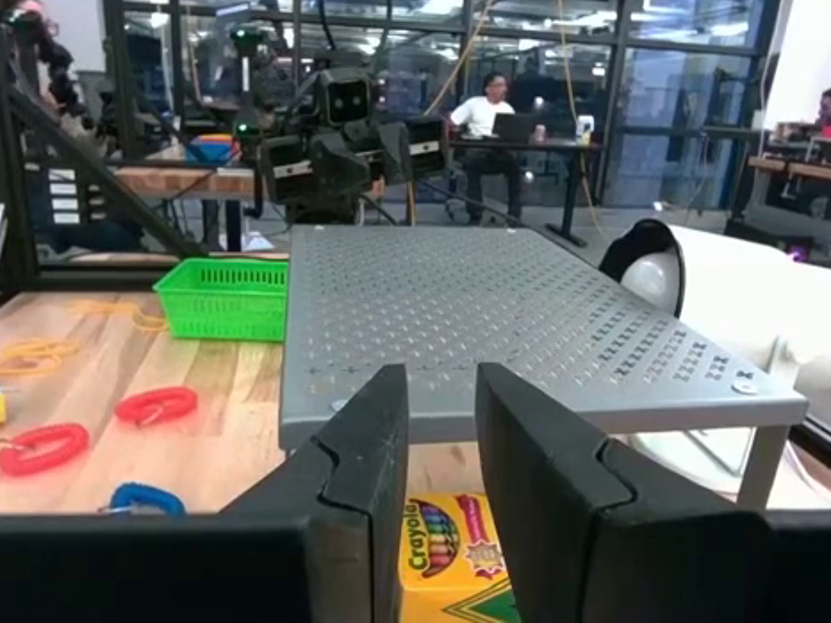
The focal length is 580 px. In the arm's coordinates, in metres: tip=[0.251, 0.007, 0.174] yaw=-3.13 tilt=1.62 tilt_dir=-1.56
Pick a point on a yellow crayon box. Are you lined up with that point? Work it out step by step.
Yellow crayon box: pixel (450, 563)
Spot straight below the gripper: below the picture
Offset right in the picture ≈ 0.018 m
Offset up in the picture ≈ 0.137 m
Picture right, in the arm's axes = (cos(yaw), sin(yaw)) = (cos(-3.13), sin(-3.13)) = (-1.000, -0.012)
Picture up, in the arm's axes = (-sin(yaw), cos(yaw)) = (0.012, -1.000)
Move = offset right × picture right + offset up × picture up = 0.018 × (-1.000, -0.012) + 0.137 × (0.012, -1.000) = (-0.016, -0.137) m
Target = tip + move = (0.251, 0.007) + (-0.016, -0.137) = (0.235, -0.130) m
Length of the move = √((-0.016)² + (-0.137)²) = 0.138 m
Lined up (within 0.02 m)? 0.138 ≥ 0.02, so no
